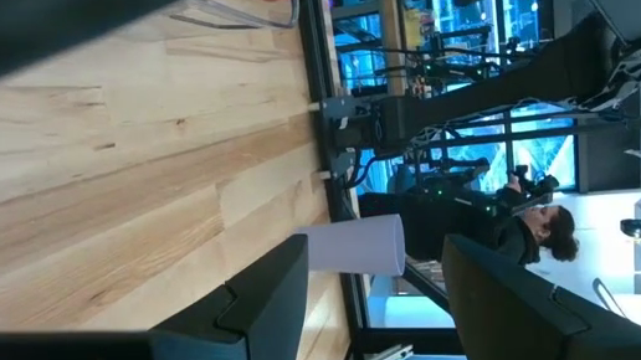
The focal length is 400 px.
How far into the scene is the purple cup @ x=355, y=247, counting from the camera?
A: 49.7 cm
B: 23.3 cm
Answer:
A
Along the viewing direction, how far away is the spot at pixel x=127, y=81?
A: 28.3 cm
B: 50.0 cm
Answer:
A
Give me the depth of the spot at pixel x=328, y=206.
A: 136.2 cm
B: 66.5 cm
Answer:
B
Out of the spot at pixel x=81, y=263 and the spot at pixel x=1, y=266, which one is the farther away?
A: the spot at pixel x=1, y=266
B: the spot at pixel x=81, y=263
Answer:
B
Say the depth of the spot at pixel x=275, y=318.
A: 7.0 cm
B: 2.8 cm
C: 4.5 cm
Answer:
A
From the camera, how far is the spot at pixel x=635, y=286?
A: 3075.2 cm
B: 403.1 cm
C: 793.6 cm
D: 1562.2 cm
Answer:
B
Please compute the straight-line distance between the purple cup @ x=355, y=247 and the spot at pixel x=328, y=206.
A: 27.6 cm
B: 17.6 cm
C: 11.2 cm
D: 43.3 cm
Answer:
B
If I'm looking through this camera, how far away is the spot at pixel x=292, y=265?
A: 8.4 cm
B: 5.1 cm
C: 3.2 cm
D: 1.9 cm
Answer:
A
